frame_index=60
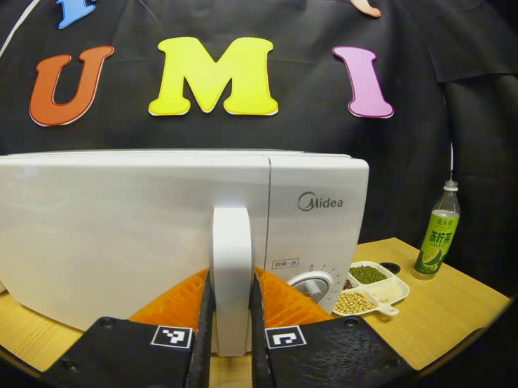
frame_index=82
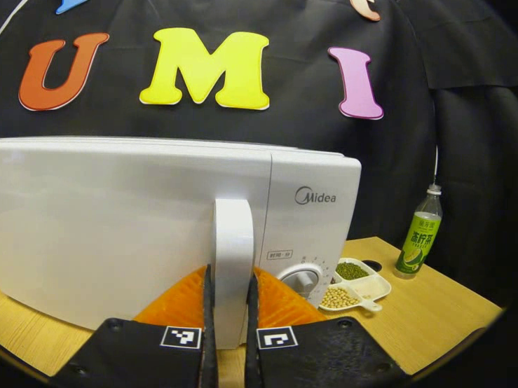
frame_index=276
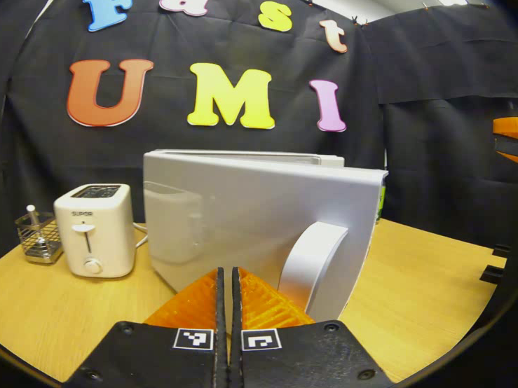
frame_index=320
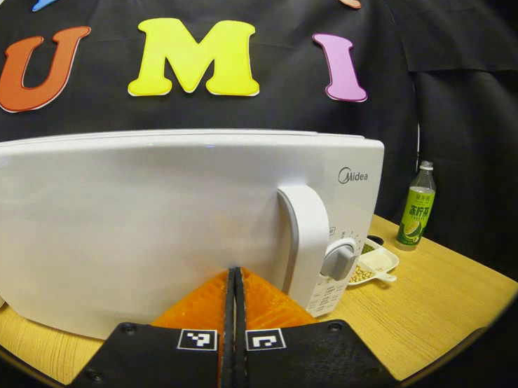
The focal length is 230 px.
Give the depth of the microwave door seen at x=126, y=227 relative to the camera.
4.4 inches
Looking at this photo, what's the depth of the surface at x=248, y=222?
5.4 inches
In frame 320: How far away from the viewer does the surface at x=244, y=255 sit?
5.7 inches
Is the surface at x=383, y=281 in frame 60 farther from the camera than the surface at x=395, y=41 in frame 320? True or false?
False
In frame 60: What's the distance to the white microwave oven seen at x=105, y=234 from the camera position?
4.6 inches
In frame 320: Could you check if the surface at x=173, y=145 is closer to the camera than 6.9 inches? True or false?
True
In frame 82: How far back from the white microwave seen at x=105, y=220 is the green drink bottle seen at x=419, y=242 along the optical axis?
7.9 inches
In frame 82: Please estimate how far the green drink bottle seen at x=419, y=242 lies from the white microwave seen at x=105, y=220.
17.9 inches
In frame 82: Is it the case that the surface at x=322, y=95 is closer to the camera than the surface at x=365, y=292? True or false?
False
